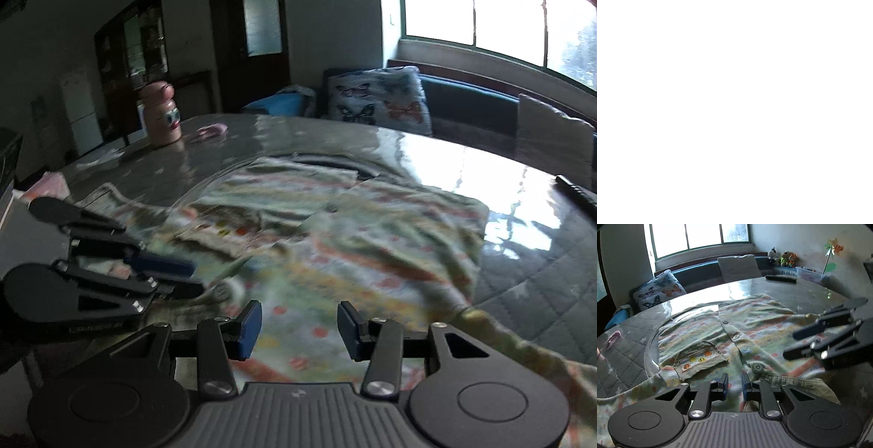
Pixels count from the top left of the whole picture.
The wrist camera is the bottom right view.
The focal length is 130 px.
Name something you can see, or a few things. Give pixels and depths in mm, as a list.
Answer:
- tabletop [796,295]: 426 mm

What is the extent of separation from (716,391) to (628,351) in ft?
1.038

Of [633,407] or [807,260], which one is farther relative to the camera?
[807,260]

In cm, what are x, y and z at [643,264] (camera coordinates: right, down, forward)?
(-131.3, -105.9, 131.8)

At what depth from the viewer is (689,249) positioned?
2.060 metres

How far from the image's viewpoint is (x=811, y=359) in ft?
0.585

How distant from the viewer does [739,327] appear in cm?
28.3

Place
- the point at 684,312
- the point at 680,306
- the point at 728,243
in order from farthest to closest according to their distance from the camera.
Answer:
the point at 728,243, the point at 680,306, the point at 684,312

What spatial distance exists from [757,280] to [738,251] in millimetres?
2312

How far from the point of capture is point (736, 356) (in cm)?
20.7

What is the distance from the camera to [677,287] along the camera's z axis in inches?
57.19

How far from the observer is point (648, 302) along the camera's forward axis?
1239 mm

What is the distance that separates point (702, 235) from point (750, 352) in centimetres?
283.6

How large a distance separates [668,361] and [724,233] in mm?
2955

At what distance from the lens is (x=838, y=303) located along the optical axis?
366mm

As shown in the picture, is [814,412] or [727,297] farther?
[727,297]

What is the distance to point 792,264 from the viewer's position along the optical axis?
168.5cm

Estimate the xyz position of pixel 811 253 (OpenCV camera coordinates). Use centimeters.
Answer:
(107.5, -119.8, 134.3)
